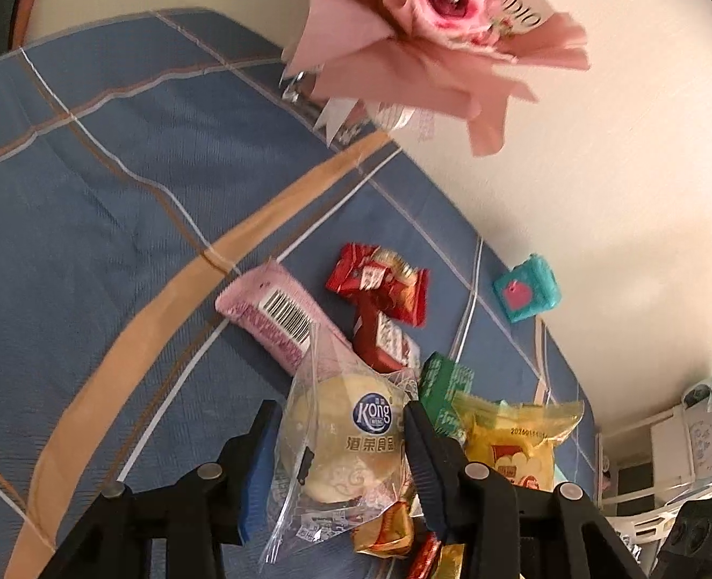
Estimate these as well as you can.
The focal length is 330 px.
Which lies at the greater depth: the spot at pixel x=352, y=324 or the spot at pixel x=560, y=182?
The spot at pixel x=560, y=182
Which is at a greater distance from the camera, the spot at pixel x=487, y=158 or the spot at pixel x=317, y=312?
The spot at pixel x=487, y=158
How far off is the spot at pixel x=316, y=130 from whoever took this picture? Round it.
37 centimetres
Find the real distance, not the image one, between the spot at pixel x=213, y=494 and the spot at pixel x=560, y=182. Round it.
57 centimetres
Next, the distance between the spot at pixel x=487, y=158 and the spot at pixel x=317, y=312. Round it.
41 centimetres
